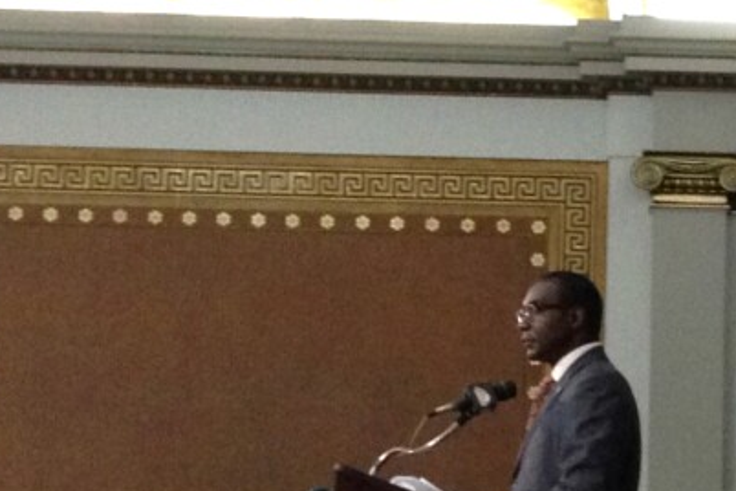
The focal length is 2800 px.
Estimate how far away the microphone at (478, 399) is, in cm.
631.6
